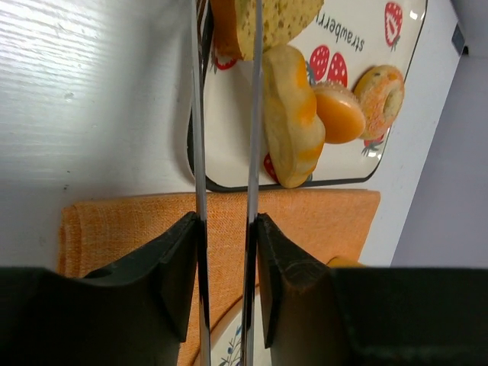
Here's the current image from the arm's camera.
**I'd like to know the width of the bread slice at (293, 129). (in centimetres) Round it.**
4 centimeters.

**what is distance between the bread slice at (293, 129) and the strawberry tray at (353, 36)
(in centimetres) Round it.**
20 centimeters.

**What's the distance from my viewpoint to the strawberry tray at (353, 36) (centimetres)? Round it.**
33 centimeters.

